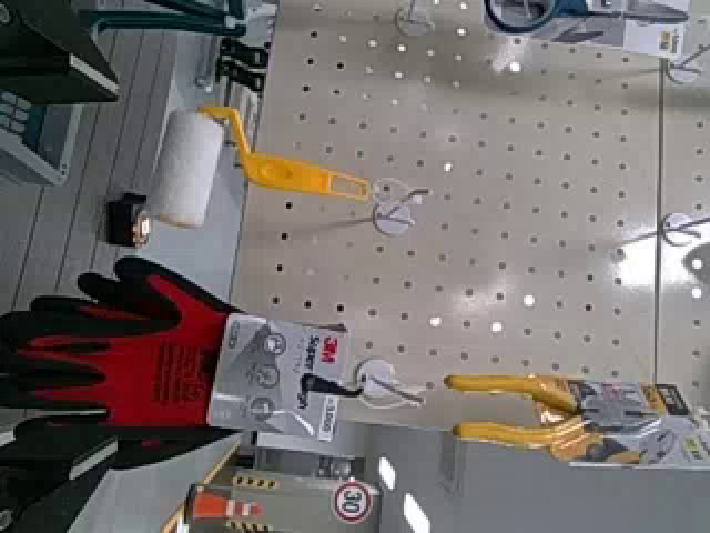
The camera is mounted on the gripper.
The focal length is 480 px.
Tell me how far into the scene the point at [451, 225] sits, measured from the camera. [m] 0.450
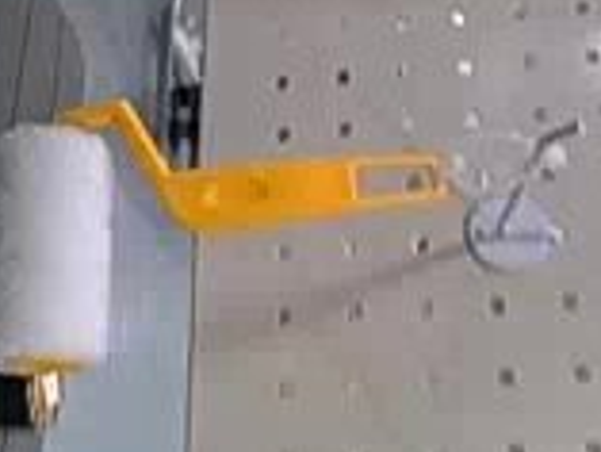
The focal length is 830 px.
Tell me how far into the scene the point at [361, 285] sits, measured from the camera. [m] 0.350
